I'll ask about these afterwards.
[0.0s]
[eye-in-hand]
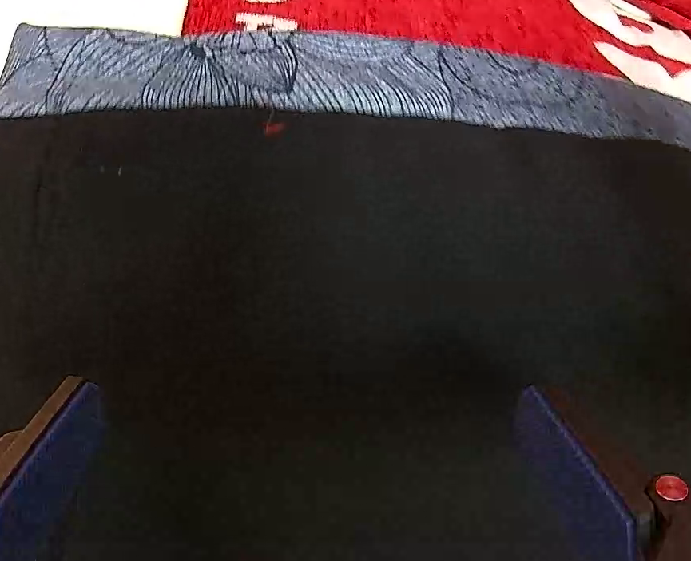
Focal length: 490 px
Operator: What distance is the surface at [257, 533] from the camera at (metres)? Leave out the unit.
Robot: 0.134
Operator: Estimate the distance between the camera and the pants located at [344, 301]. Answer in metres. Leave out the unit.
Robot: 0.165
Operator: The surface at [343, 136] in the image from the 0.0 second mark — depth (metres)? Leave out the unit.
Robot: 0.185
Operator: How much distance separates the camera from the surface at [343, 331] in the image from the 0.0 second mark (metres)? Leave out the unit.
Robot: 0.162
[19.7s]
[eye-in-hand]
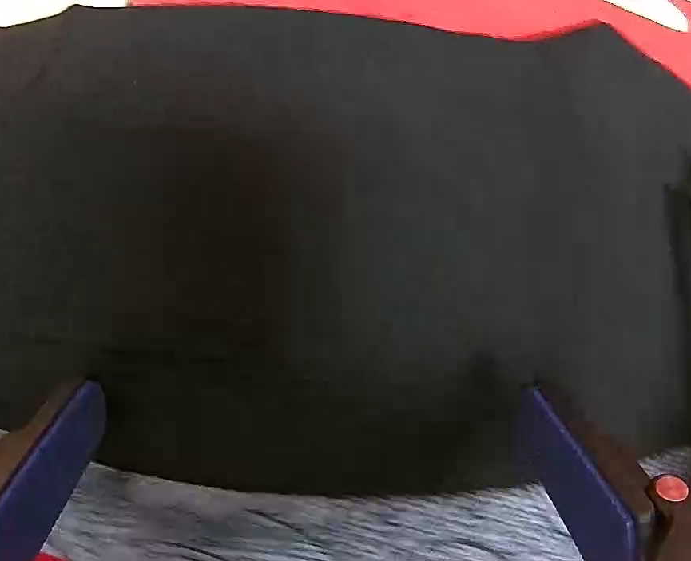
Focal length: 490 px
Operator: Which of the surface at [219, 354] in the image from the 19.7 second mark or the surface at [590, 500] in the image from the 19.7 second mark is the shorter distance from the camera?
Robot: surface at [590, 500] in the image from the 19.7 second mark
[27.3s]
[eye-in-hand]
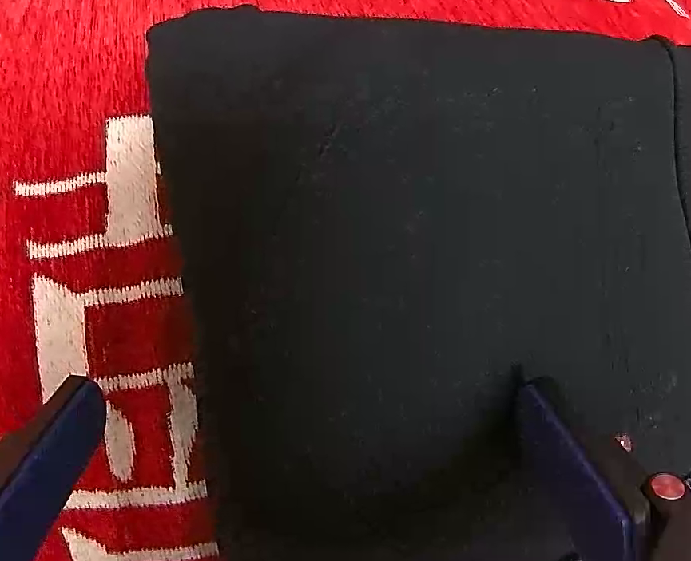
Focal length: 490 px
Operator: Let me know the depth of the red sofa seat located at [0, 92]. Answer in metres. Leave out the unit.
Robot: 0.173
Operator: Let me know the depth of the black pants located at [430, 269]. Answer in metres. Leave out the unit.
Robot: 0.114
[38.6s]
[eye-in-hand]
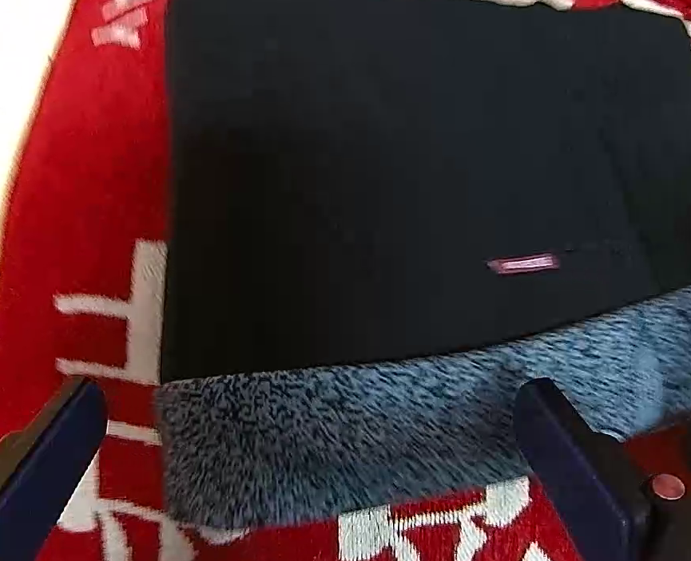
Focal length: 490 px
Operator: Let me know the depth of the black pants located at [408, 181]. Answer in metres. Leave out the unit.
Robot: 0.149
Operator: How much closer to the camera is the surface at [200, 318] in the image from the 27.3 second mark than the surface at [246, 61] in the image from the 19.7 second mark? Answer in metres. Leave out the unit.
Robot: 0.038
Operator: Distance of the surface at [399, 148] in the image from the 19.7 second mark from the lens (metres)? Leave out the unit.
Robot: 0.152
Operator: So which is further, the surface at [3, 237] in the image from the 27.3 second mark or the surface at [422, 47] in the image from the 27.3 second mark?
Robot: surface at [3, 237] in the image from the 27.3 second mark
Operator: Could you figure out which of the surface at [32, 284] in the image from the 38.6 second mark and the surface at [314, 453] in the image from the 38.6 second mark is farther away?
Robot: surface at [32, 284] in the image from the 38.6 second mark
